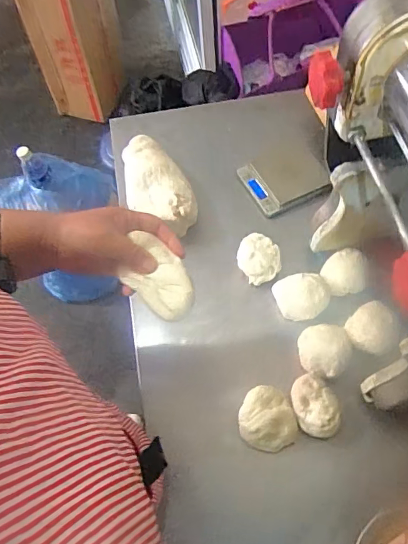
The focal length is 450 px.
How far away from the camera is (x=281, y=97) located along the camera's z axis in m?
0.829

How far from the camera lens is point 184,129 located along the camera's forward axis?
2.754ft

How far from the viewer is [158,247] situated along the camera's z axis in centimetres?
45.7

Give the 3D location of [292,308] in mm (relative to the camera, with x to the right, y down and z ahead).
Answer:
(121, 50, 607)

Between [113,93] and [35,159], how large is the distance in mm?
704

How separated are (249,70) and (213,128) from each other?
31.7 cm

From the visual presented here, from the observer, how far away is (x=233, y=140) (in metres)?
0.822

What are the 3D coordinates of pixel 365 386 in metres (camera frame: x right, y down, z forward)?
(0.200, 0.143, 0.536)

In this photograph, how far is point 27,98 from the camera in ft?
6.971

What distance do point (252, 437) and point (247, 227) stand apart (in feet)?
1.096

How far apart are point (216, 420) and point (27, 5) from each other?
5.329 ft

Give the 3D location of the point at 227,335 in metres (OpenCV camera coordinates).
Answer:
(0.033, 0.089, 0.614)

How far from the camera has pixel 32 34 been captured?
68.07 inches

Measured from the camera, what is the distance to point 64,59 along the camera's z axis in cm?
179.1

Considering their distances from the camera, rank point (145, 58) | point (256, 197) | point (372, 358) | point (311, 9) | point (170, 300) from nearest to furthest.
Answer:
point (170, 300) < point (372, 358) < point (256, 197) < point (311, 9) < point (145, 58)

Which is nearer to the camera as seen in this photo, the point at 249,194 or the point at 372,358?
the point at 372,358

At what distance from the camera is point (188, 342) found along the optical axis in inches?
24.13

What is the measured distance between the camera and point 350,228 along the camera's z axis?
60.7cm

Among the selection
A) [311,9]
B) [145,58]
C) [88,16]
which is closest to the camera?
[311,9]

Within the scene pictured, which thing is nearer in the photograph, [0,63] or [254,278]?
[254,278]

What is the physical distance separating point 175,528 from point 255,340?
0.259 m

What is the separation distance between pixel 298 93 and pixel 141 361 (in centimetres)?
55.2

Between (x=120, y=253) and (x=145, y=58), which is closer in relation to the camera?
(x=120, y=253)
